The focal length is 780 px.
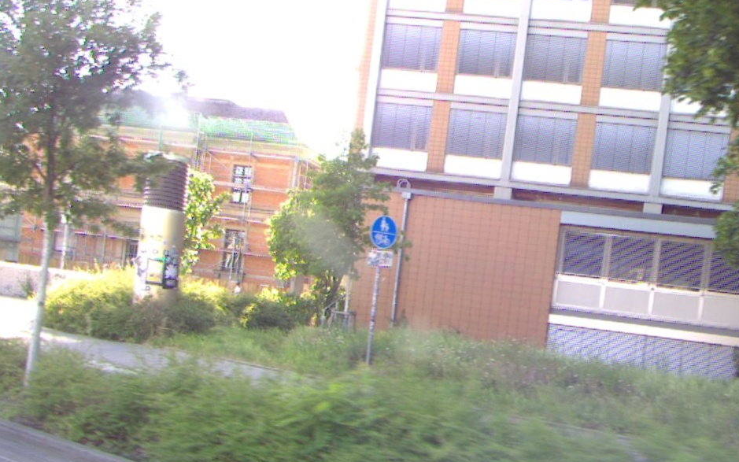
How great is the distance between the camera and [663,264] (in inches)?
851

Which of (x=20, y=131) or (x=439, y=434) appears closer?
(x=439, y=434)

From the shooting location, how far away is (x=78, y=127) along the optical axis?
8.74m

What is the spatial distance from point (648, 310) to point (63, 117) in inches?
662

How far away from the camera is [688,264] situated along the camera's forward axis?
2138cm

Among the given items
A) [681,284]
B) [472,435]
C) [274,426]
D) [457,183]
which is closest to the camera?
[472,435]

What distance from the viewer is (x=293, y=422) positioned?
19.4 feet

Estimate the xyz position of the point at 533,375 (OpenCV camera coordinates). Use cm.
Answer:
(298, 250, 1375)

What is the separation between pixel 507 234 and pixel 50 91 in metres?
16.2

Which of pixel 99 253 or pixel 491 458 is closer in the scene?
pixel 491 458

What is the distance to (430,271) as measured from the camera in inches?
946

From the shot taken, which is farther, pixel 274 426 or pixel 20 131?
pixel 20 131

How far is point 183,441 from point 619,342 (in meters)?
17.6

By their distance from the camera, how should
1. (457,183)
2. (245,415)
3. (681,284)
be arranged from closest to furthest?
1. (245,415)
2. (681,284)
3. (457,183)

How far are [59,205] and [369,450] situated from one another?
576 cm

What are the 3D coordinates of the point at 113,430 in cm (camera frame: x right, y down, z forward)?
(-231, 178, 745)

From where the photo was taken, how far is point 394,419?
604 cm

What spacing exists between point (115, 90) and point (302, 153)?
143ft

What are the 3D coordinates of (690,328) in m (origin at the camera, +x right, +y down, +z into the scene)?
(9.21, 2.60, 21.10)

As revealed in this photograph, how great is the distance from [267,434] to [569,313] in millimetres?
17648

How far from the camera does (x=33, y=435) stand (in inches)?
301

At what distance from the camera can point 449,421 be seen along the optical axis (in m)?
5.30

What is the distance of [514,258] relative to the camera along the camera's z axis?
23.1 m
